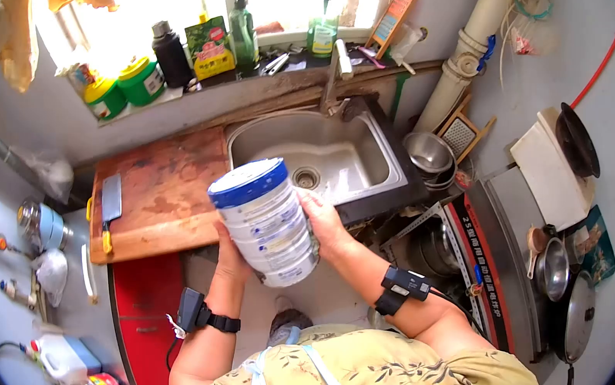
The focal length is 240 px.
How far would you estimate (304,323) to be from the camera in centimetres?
105.2

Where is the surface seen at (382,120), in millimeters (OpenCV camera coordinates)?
(312, -295, 918)

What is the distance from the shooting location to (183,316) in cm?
28.3

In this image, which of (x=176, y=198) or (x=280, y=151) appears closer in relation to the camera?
(x=176, y=198)

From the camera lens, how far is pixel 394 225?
127.0 centimetres

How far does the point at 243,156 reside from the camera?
87.4 cm

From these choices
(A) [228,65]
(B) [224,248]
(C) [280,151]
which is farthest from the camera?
(C) [280,151]

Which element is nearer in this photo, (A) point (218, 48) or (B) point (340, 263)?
(B) point (340, 263)

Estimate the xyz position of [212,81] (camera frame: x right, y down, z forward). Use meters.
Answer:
(-0.325, -0.375, 0.698)

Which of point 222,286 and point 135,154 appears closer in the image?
point 222,286

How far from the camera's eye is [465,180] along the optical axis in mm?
936

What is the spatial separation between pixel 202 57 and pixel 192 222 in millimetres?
495

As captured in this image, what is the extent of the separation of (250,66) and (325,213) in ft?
1.859

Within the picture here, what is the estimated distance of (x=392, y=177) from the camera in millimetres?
773

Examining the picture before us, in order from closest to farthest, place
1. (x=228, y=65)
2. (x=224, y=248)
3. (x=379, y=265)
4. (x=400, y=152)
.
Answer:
(x=379, y=265)
(x=224, y=248)
(x=228, y=65)
(x=400, y=152)

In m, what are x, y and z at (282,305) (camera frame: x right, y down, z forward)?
(-0.140, 0.652, 1.252)

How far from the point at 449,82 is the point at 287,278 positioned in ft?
3.212

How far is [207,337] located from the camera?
0.296 meters

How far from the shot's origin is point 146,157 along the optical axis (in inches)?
26.81

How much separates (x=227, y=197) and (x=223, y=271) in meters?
0.141

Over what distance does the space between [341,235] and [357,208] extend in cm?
38.1

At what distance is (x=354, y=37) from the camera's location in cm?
75.3

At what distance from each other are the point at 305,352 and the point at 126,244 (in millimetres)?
609
